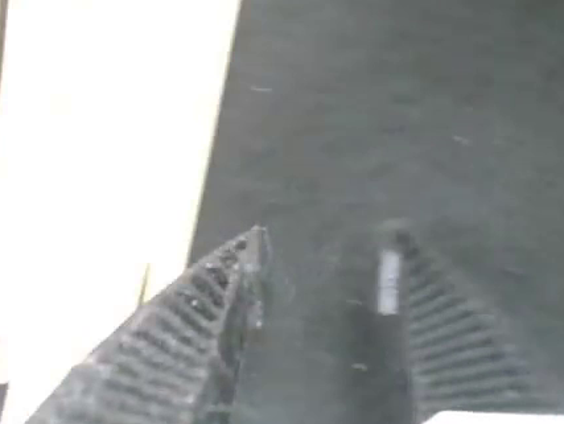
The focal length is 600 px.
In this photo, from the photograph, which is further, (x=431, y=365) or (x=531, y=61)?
(x=531, y=61)

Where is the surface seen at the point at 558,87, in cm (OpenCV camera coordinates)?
(6.9, -3.1, 14.5)

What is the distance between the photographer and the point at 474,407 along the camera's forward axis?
8.6 cm

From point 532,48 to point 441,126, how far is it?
0.098ft

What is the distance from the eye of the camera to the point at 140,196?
14.1 cm

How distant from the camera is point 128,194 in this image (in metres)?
0.140

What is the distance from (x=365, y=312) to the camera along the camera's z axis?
15.2 cm

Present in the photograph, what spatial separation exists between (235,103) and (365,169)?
0.036 meters

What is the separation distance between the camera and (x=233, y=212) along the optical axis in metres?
0.148

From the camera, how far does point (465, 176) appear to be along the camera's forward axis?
148 mm

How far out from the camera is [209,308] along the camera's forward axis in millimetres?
105

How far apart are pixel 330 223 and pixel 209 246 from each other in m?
0.030

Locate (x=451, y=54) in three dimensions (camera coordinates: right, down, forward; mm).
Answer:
(42, -39, 144)

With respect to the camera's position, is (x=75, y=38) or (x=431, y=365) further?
(x=75, y=38)

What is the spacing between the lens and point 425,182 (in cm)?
14.8

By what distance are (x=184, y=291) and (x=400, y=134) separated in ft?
0.227

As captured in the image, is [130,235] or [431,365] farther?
[130,235]

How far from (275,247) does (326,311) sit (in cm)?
2.1

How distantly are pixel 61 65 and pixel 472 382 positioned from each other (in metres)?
0.107

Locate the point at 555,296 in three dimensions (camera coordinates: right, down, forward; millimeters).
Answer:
(70, 22, 152)

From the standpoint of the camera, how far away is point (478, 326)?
9.8 cm
